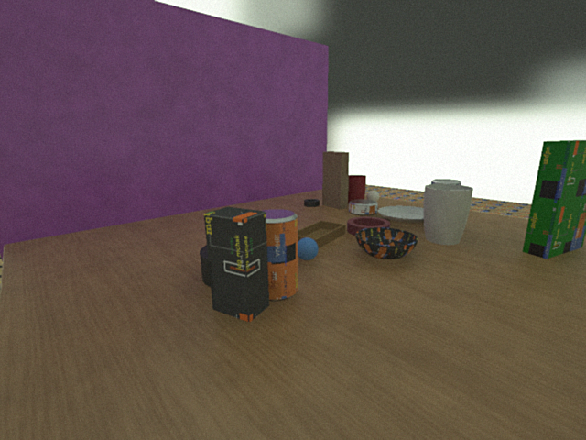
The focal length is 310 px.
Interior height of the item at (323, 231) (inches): 0.8
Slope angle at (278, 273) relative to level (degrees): 90
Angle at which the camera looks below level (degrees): 15
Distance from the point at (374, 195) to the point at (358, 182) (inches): 3.3
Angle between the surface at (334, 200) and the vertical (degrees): 0
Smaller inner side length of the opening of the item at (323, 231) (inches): 2.4
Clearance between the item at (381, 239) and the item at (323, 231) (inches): 2.5
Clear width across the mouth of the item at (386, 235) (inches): 4.4
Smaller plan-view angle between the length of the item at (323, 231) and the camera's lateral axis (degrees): 54
